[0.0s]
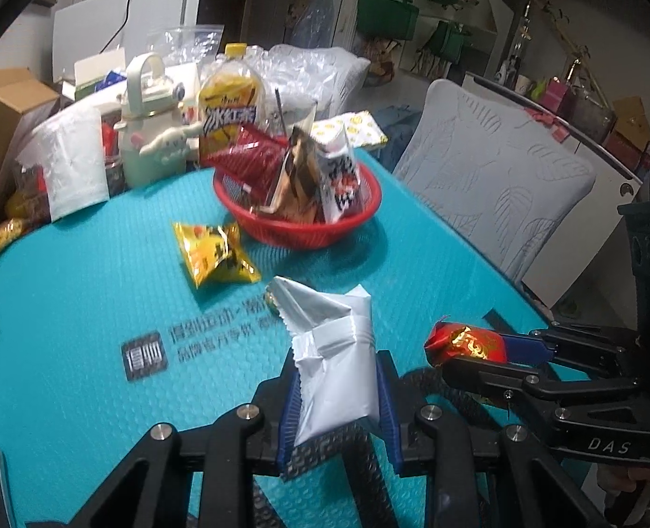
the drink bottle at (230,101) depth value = 33.2 cm
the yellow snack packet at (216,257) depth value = 23.6 cm
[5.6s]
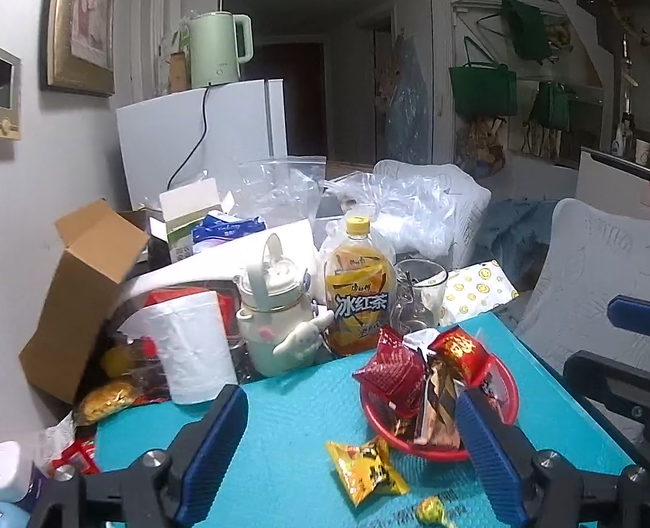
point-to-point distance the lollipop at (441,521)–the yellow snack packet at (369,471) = 8.8 cm
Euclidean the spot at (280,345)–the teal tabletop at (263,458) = 13.5 cm
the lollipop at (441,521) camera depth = 23.1 cm
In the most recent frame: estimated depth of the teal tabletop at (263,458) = 32.3 cm
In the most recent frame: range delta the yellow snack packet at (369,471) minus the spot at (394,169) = -64.4 cm
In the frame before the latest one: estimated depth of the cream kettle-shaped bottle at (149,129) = 28.3 cm
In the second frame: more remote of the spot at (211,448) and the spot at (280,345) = the spot at (280,345)
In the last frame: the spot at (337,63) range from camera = 328.0 cm
